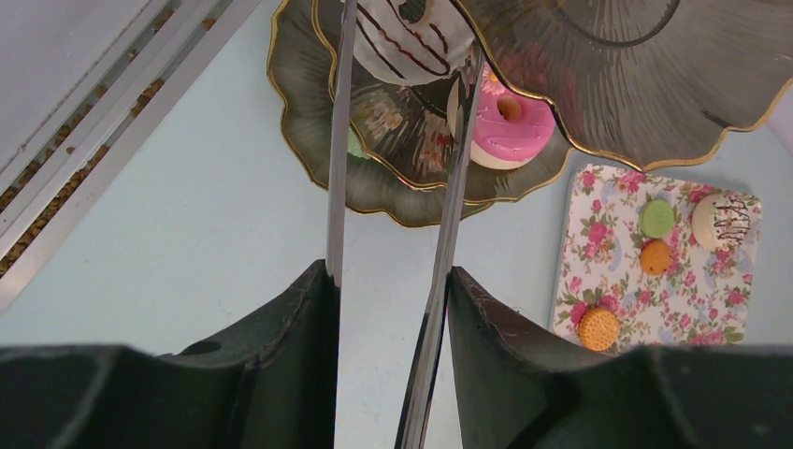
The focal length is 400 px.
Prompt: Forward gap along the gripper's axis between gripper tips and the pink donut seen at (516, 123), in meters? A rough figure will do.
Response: 0.12

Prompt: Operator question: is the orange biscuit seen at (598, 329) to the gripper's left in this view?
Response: No

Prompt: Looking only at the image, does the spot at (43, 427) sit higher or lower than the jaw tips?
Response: Lower

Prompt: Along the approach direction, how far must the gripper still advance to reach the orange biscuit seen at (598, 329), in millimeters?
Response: 111

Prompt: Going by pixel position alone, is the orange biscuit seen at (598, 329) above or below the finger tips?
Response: Below

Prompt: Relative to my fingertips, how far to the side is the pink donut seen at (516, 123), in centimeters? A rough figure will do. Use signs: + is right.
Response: 7

